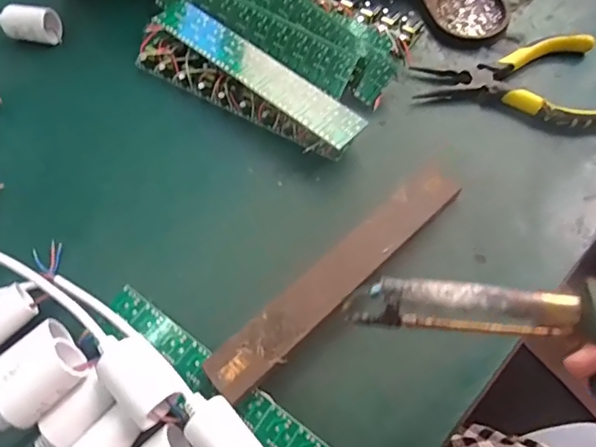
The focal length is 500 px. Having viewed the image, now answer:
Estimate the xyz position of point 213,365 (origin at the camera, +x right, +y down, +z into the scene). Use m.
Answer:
(-0.050, 0.082, 0.302)

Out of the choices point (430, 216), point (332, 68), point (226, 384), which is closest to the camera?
point (226, 384)

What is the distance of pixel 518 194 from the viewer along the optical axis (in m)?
0.363

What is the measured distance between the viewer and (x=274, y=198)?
371 millimetres

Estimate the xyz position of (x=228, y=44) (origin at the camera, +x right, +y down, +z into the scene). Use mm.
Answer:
(-57, -147, 397)

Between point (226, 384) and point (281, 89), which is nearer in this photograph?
point (226, 384)

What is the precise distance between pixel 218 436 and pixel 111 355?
77 millimetres

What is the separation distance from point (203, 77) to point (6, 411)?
0.266m

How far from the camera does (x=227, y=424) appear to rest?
0.926ft

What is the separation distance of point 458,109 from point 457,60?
53 millimetres

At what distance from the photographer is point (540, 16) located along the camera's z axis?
42.2 cm

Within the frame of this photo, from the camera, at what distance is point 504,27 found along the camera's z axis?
1.380 ft

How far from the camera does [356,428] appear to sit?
0.321m

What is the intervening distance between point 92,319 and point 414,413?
0.207 meters

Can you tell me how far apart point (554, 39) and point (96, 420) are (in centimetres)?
42.8

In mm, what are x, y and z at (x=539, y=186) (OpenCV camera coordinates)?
(176, -28, 365)

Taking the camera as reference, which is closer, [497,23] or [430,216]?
[430,216]

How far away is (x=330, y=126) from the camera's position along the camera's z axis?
0.360 meters

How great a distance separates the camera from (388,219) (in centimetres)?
34.3

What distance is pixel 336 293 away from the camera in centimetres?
32.4

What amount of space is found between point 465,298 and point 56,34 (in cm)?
40.7

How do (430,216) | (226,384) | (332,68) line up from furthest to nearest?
1. (332,68)
2. (430,216)
3. (226,384)

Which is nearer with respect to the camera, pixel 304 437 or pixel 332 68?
pixel 304 437
